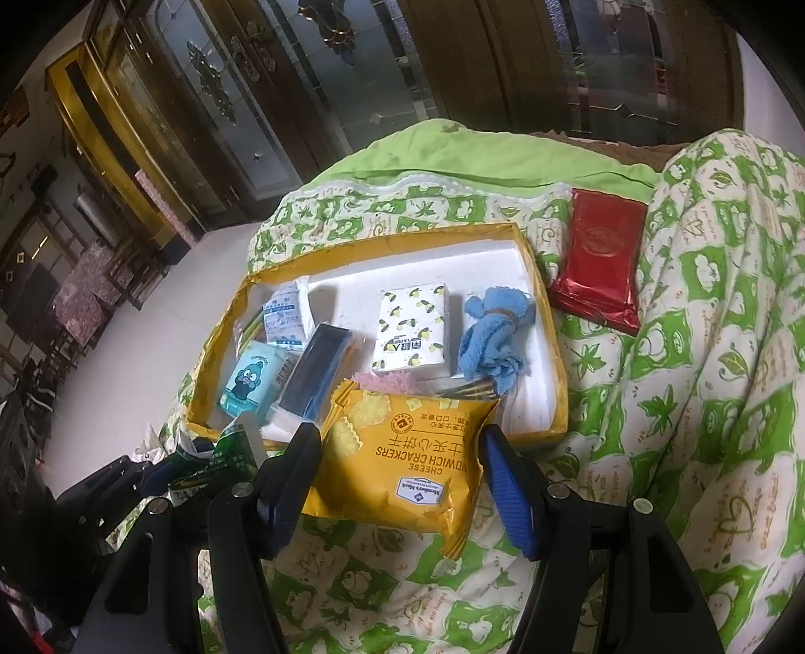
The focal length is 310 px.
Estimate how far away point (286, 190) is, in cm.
145.1
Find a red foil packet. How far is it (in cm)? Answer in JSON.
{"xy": [598, 261], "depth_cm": 20.0}
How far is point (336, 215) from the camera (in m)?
0.36
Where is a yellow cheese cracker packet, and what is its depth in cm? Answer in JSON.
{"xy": [402, 463], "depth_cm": 9.9}
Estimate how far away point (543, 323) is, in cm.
18.4
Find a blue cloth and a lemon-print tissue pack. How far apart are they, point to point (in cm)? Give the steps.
Blue cloth: pixel (492, 337), depth ~ 18.6 cm
Lemon-print tissue pack: pixel (412, 326), depth ~ 22.4 cm
Difference in the image plane ~ 4.9 cm
Depth difference = 22.4 - 18.6 = 3.8 cm
Total distance = sqrt(difference in the image plane**2 + depth difference**2) = sqrt(4.9**2 + 3.8**2) = 6.2 cm
